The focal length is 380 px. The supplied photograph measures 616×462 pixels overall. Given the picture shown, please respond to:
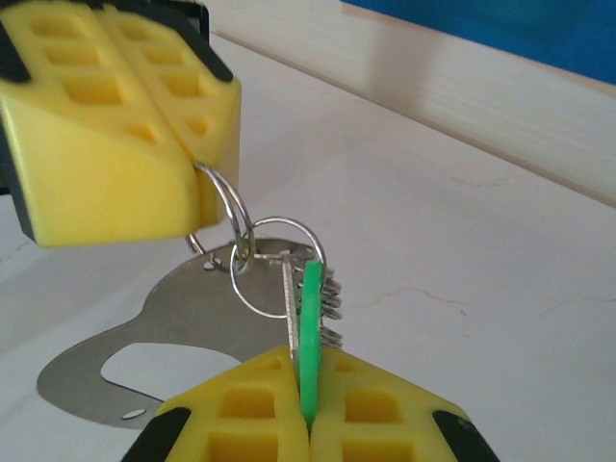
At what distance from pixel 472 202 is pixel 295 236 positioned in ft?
0.740

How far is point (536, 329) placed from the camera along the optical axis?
0.380 m

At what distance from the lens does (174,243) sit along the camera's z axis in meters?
0.487

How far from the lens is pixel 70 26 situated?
0.287 feet

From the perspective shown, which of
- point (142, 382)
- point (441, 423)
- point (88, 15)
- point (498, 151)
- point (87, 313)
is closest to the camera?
point (441, 423)

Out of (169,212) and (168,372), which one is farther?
(168,372)

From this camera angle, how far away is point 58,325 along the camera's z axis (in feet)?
1.440

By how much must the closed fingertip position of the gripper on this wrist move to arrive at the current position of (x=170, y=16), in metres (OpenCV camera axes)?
(-0.041, -0.096, 0.015)

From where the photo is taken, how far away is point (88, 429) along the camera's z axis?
14.67 inches

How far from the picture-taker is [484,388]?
356 millimetres

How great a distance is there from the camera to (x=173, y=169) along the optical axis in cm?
6.7

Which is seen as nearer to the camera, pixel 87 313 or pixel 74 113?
pixel 74 113

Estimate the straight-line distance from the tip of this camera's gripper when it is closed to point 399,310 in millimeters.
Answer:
332

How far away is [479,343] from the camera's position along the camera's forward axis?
0.379 metres

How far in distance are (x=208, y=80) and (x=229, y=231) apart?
40.3 centimetres

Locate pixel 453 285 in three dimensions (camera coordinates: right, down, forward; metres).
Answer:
(0.163, 0.060, 0.417)

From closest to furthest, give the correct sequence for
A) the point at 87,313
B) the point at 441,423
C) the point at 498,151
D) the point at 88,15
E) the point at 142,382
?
the point at 441,423 → the point at 88,15 → the point at 142,382 → the point at 87,313 → the point at 498,151

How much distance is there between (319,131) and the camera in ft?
1.888

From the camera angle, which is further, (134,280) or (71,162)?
(134,280)

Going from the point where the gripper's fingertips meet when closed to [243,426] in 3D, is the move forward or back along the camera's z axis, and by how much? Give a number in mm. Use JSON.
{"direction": "back", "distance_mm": 35}

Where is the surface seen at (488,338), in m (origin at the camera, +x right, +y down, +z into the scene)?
(0.185, 0.109, 0.381)

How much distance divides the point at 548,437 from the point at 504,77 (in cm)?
38.5

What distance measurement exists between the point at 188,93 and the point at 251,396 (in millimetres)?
69

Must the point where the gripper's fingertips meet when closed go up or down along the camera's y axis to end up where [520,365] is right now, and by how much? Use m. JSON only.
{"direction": "down", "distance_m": 0.097}

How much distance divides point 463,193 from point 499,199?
4.3 centimetres

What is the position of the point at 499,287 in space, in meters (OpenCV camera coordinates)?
(0.210, 0.061, 0.409)

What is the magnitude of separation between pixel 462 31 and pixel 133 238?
491mm
